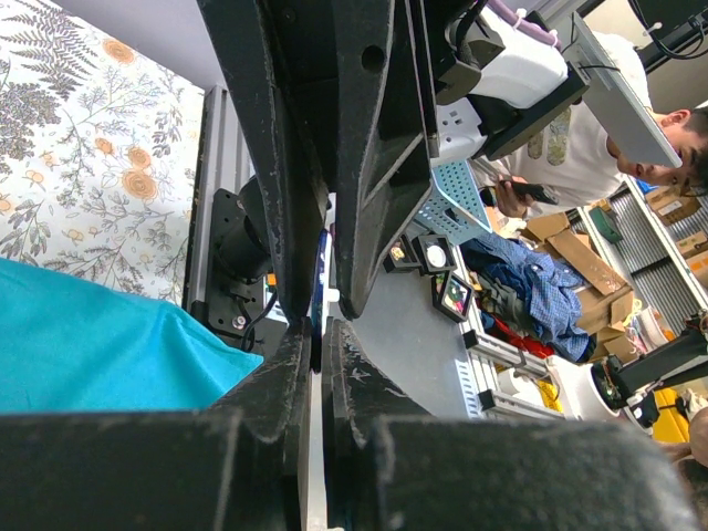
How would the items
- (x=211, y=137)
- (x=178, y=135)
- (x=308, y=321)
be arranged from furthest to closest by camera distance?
(x=211, y=137)
(x=178, y=135)
(x=308, y=321)

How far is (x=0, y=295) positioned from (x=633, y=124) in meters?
0.96

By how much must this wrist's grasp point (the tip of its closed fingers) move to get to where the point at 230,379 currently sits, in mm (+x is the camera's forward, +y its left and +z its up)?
(309, 111, -91)

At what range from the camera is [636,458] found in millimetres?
32

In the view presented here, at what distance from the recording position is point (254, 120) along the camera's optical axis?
15.6 cm

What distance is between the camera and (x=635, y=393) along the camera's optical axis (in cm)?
92.3

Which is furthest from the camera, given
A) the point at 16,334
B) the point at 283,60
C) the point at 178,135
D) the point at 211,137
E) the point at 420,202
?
the point at 211,137

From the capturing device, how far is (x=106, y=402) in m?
0.38

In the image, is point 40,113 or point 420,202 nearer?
point 420,202

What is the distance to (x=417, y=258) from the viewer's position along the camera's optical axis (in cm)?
83.9

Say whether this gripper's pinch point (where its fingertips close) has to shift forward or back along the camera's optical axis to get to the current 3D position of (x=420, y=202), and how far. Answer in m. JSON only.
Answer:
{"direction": "forward", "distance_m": 0.042}

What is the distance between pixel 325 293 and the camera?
5.60 inches

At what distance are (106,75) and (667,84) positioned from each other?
4.45 metres

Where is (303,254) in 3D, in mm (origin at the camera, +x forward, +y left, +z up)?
(158, 17, 3)

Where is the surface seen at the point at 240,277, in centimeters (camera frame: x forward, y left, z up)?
(53.3, 12.9, -1.3)

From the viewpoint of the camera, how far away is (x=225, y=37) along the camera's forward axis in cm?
15.5

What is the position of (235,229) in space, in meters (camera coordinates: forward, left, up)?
(0.519, 0.132, 0.040)

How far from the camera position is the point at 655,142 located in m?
0.85

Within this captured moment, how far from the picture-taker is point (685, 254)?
11.367ft

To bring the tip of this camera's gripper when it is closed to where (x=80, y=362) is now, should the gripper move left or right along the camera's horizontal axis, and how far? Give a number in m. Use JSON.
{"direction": "left", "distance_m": 0.216}

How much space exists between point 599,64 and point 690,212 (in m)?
3.43

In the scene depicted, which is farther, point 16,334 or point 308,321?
point 16,334

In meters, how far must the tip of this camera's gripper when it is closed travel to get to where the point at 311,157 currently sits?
0.07

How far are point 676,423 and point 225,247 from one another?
379.4 centimetres

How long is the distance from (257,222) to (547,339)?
100.6cm

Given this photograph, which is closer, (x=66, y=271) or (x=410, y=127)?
(x=410, y=127)

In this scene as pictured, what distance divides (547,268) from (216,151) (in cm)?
99.0
